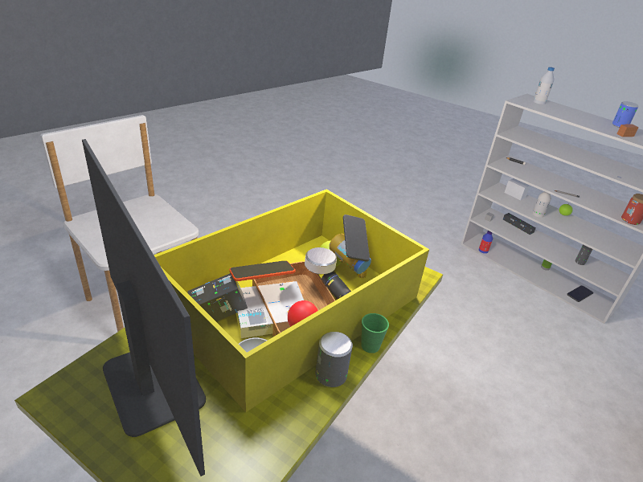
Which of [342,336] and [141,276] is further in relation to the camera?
[342,336]

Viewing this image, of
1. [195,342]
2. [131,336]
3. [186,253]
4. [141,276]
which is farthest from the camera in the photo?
[186,253]

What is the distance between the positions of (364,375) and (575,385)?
1.495 metres

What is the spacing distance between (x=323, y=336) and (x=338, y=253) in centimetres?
33.4

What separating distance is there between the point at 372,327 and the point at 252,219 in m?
0.439

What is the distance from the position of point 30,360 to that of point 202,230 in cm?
116.8

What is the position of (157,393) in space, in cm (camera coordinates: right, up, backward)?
(-35.2, -32.6, -102.2)

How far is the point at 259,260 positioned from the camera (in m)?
1.423

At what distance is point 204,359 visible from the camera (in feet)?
3.574

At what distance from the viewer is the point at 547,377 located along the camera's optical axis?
85.25 inches

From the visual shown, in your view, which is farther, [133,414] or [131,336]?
[133,414]

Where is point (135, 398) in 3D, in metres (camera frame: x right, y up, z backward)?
(-0.393, -0.332, -1.008)

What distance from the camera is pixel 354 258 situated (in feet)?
4.216

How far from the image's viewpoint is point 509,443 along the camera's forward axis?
6.138 ft

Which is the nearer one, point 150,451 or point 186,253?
point 150,451

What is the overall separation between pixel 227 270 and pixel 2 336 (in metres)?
1.393

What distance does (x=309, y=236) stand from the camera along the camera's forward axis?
154.2 cm

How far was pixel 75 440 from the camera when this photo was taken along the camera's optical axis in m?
0.930

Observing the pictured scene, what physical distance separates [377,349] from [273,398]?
0.937ft

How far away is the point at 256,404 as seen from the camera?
1.030 metres

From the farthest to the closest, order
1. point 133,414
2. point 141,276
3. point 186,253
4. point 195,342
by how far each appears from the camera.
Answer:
1. point 186,253
2. point 195,342
3. point 133,414
4. point 141,276

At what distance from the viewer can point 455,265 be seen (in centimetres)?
281.7

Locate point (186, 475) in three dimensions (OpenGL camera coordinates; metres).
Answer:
(-0.252, -0.439, -0.893)
